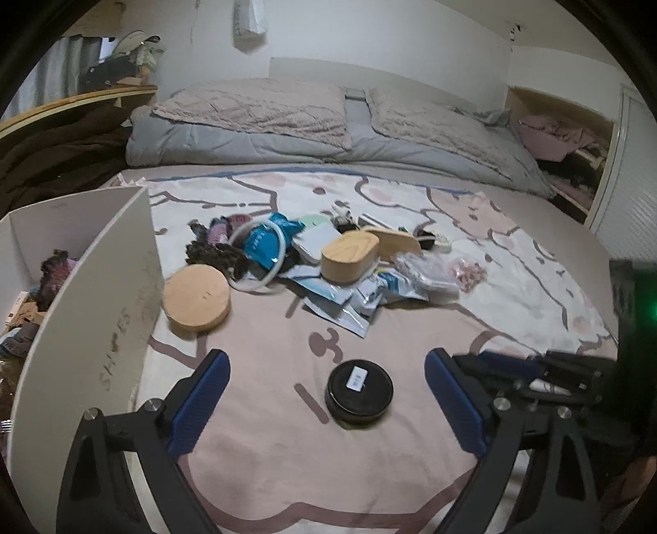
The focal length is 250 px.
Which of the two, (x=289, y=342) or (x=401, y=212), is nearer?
(x=289, y=342)

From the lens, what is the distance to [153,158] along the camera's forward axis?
58.3cm

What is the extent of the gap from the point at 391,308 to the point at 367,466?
0.160 metres

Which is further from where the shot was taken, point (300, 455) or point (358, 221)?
point (358, 221)

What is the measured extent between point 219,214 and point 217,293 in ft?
0.698

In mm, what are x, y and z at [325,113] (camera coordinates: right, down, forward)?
(-3, -567, 716)

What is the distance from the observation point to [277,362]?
7.66 inches

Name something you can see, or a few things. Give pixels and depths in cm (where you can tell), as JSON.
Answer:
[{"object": "oval wooden case", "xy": [349, 255], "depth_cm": 25.3}, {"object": "round black tin", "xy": [358, 389], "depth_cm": 16.6}, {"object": "white storage box", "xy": [103, 312]}, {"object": "round wooden lid", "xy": [196, 300], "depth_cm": 21.1}, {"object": "white ring", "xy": [259, 255]}]

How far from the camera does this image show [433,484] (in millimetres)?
118

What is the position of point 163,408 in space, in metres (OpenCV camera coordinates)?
(-0.053, 0.041, 0.063)

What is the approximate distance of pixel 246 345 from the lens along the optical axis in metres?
0.204

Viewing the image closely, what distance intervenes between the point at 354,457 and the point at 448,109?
4.396 ft

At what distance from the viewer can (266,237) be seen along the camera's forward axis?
26.8 centimetres

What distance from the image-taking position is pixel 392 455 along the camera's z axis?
139mm

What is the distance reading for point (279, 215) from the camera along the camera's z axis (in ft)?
0.957

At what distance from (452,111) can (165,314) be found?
1.356 metres

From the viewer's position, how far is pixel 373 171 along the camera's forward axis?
0.742 meters

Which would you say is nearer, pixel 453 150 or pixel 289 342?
pixel 289 342
